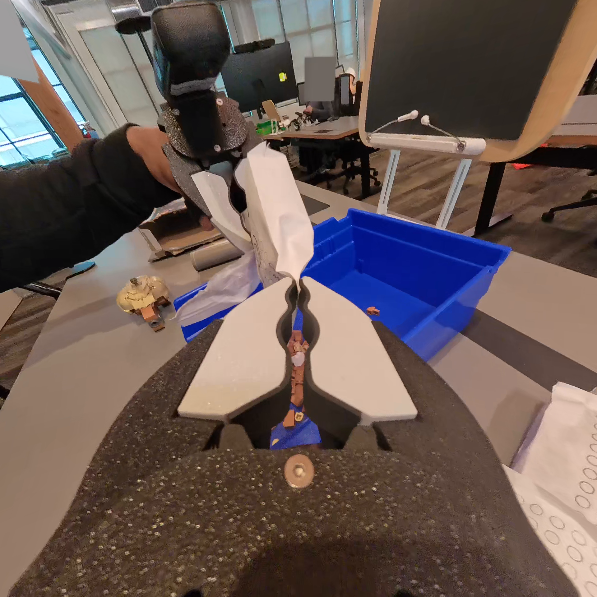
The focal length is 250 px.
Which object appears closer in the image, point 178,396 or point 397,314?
point 178,396

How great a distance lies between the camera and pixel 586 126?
3.466ft

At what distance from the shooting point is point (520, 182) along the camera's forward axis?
2327 millimetres

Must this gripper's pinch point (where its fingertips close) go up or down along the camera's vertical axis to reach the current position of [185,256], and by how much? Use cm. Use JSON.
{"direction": "up", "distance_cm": 9.3}

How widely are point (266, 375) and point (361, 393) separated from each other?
0.090 ft

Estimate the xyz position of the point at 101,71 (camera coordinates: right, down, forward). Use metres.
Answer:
(-3.645, -4.198, 4.642)

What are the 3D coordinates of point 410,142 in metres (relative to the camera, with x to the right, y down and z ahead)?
(0.161, -0.225, 0.361)

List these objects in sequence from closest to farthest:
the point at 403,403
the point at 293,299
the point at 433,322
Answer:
1. the point at 403,403
2. the point at 293,299
3. the point at 433,322

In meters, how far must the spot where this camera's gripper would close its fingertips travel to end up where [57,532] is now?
0.12

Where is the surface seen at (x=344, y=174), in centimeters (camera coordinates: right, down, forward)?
(58.6, -156.8, 317.7)

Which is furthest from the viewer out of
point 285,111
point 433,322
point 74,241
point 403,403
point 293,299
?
point 285,111

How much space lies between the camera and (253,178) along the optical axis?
0.15m

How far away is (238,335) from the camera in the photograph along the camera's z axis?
8.8 centimetres

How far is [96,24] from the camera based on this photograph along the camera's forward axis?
419.7cm

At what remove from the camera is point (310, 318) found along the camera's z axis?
0.322 feet

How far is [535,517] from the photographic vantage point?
14.7 centimetres

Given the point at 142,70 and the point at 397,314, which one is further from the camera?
the point at 142,70

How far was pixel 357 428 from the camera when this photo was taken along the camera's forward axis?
0.06 meters

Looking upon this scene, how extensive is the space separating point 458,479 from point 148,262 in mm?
736

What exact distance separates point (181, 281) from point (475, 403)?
52.4cm

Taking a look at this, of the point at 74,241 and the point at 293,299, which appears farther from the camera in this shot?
the point at 74,241

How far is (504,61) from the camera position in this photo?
0.841 feet

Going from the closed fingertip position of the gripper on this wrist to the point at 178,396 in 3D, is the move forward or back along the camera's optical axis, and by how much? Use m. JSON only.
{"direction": "back", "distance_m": 0.077}

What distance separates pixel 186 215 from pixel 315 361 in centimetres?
94.7

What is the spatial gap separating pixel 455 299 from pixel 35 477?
18.08 inches

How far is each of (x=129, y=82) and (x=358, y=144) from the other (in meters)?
5.22

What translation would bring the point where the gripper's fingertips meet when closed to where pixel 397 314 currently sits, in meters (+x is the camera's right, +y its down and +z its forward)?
(0.131, 0.031, 0.187)
